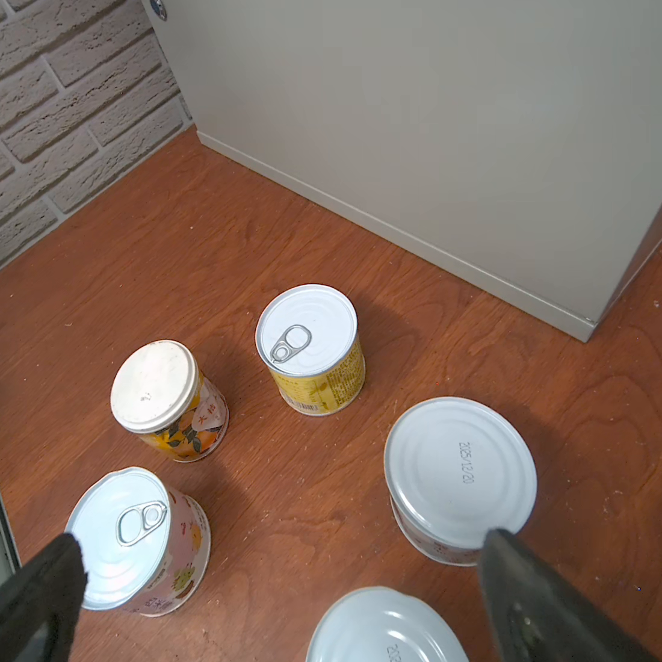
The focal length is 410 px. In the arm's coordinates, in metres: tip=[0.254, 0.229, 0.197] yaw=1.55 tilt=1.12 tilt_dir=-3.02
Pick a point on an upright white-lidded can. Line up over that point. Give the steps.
Upright white-lidded can: pixel (389, 646)
Where the gripper would land: (350, 598)
Gap right in the image ≈ 0.016 m
Gap up in the image ≈ -0.018 m
Image right, in the arm's axes = (cos(yaw), sin(yaw)) = (cos(1.55), sin(1.55)) = (0.021, 1.000)
Image up, in the arm's axes = (-sin(yaw), cos(yaw)) = (-1.000, 0.021)
Move = gap right · image right + gap up · image up = 0.016 · (0.021, 1.000) + (-0.018) · (-1.000, 0.021) = (0.018, 0.016) m
New position = tip + move = (0.254, 0.229) + (0.018, 0.016) = (0.272, 0.245) m
Length of the move = √(0.018² + 0.016²) = 0.024 m
Lined up before the move (within 0.02 m)? 0.024 ≥ 0.02, so no
